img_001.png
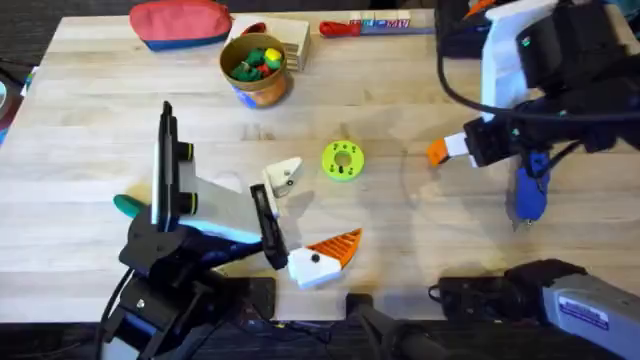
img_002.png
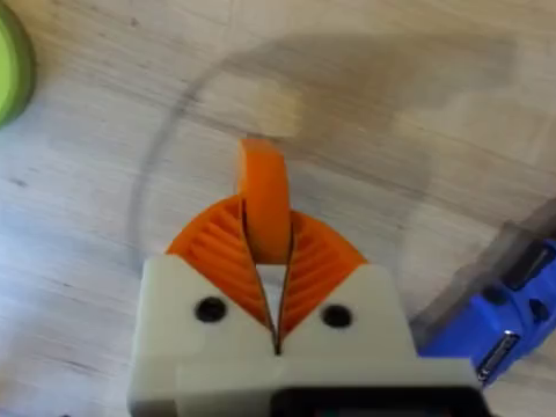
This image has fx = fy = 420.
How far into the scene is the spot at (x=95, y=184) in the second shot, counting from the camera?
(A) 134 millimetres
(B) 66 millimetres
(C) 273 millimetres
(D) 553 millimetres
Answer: (C)
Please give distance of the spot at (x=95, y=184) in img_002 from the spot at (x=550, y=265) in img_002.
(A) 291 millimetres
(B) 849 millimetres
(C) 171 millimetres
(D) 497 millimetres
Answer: (A)
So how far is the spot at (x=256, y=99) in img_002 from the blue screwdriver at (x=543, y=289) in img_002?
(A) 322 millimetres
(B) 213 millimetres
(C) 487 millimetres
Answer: (B)
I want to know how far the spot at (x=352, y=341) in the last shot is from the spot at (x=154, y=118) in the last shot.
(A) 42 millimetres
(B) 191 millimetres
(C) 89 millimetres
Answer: (B)
